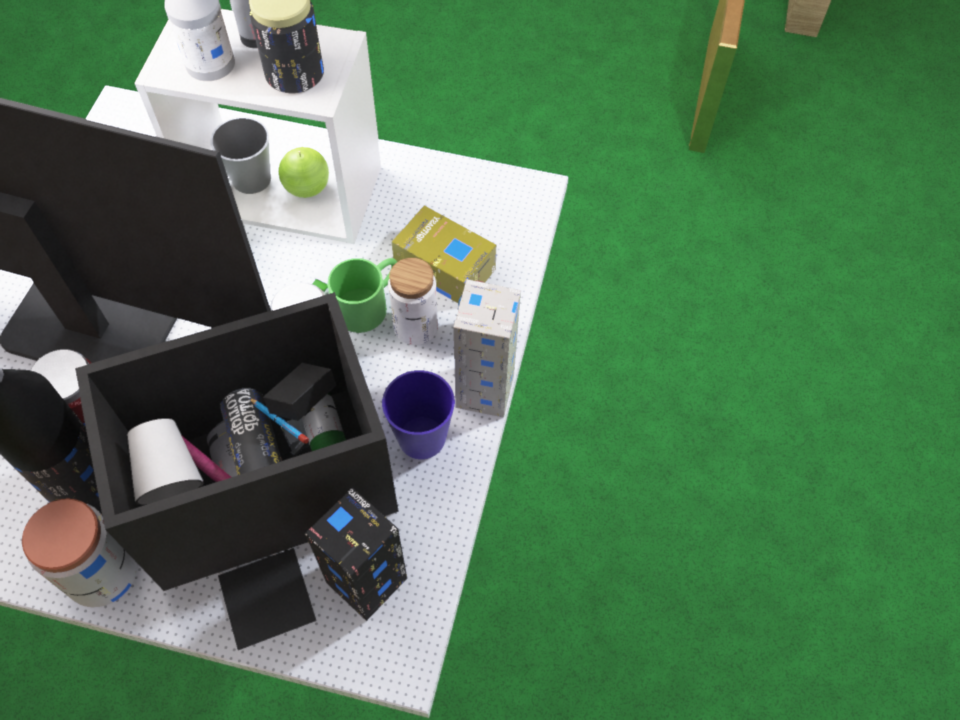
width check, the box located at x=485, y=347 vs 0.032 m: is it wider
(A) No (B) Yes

(B)

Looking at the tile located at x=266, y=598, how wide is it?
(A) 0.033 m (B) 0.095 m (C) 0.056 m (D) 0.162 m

(B)

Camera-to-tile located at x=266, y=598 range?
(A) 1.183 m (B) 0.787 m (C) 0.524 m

(A)

